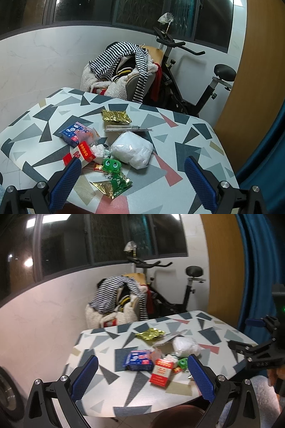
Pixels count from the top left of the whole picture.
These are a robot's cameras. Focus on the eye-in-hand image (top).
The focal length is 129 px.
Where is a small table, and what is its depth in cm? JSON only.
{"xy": [185, 187], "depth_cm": 31.4}
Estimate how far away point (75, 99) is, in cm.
66.9
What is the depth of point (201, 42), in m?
1.111
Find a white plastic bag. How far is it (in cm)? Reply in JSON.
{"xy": [133, 150], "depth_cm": 33.8}
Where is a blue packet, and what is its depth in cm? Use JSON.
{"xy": [73, 133], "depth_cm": 38.1}
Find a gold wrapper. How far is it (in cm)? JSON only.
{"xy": [115, 116], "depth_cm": 52.5}
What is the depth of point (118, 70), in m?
0.938
